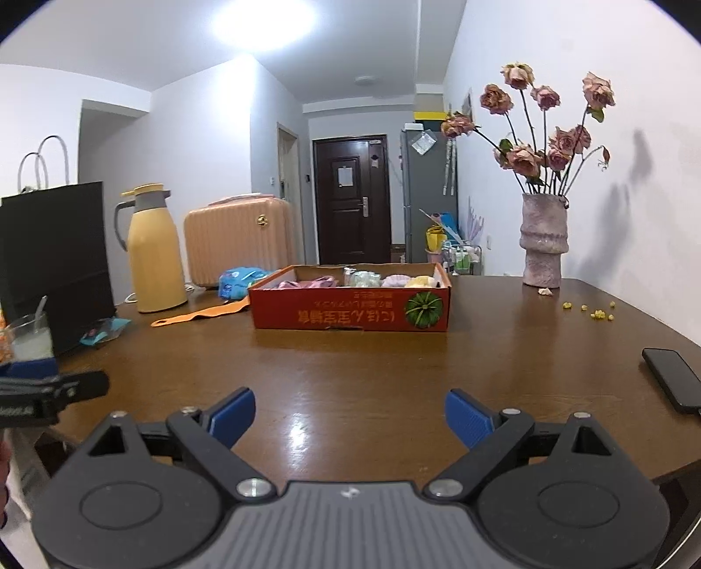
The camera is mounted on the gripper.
[request] What is the distance between the camera and the surface at (x=421, y=422) in mm? Just the number.
[reply] 285
[request] How far does the camera sit from the surface at (x=295, y=450) in mm? Just the number.
[reply] 255
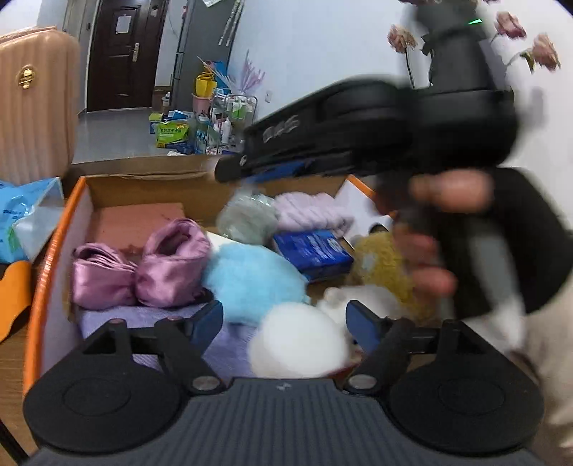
[request] What is the distance between the camera and the surface at (x=92, y=194) in mm? Just the number.
[reply] 216
[request] How far does the camera sit from the surface at (x=393, y=46) in mm? Just the number.
[reply] 442
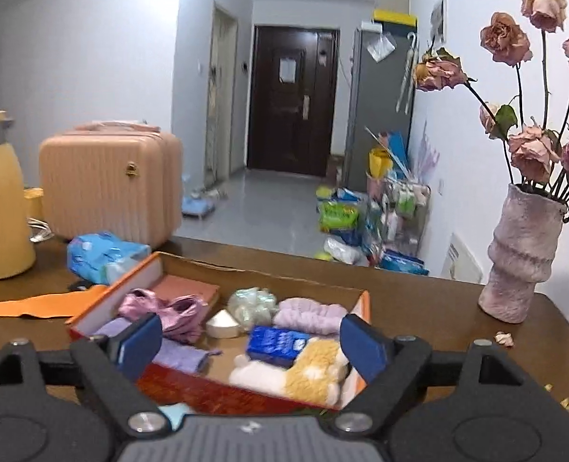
[request] What is the distance between the camera and the orange strip at (x=39, y=304) in mm? Just the number.
[reply] 452
[request] How far does the camera sit from the orange-rimmed red box at (x=204, y=392) in mm? Just the number.
[reply] 307
